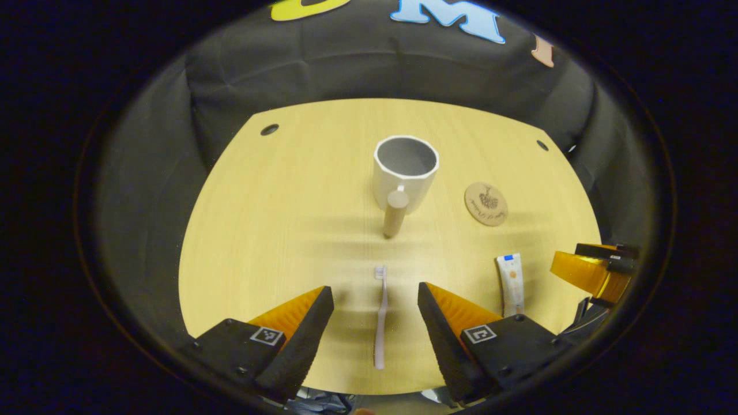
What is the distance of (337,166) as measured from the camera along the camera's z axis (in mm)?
347

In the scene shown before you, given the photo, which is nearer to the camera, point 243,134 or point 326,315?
point 326,315

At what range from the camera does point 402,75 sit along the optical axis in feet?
1.52

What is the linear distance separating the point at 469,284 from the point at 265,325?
0.25 m

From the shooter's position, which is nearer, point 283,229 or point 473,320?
point 473,320

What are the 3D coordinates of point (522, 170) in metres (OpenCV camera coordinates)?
(0.383, -0.109, 0.326)

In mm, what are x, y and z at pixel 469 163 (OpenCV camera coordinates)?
(216, -112, 339)

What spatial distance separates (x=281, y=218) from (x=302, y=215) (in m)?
0.04

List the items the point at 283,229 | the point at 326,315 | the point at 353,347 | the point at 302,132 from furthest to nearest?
the point at 302,132 > the point at 283,229 > the point at 353,347 > the point at 326,315

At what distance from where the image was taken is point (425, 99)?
53.9 centimetres

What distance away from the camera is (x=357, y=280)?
0.23 metres

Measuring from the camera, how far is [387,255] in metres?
0.25

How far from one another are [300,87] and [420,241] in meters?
0.69

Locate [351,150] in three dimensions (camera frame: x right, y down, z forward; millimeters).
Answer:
(-38, -145, 374)

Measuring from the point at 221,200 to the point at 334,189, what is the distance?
0.28m

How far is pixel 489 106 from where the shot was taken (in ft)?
1.63

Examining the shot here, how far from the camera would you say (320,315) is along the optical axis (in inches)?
4.21

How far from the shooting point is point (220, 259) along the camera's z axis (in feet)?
0.78

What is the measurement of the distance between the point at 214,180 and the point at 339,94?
0.53 meters

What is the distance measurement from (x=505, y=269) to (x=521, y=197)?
0.19m

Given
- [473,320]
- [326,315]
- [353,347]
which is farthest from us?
[353,347]

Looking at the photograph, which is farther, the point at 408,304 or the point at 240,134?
the point at 240,134

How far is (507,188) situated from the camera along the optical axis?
0.985 feet
